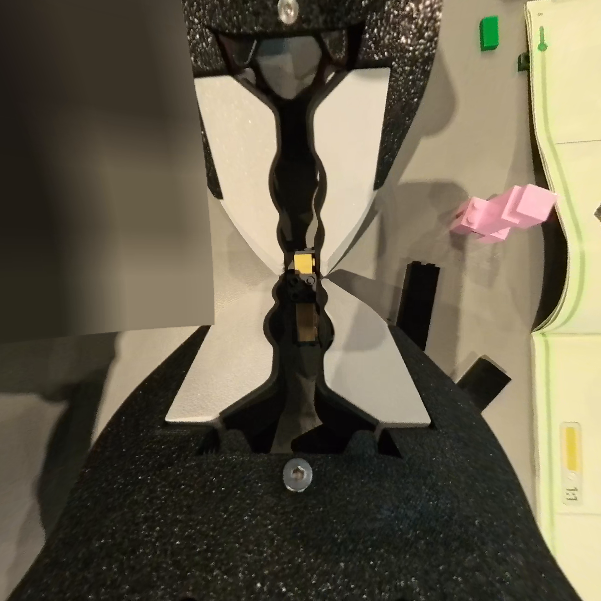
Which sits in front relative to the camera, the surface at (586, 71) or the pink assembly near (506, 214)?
The pink assembly near (506, 214)
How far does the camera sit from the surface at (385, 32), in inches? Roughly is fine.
Around 3 in
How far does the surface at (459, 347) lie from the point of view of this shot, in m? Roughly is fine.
Around 0.15 m
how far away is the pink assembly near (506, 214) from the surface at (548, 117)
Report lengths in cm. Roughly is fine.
Around 8 cm
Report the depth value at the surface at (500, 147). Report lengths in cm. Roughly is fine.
Around 14 cm
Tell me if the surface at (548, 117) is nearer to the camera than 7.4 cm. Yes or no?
No
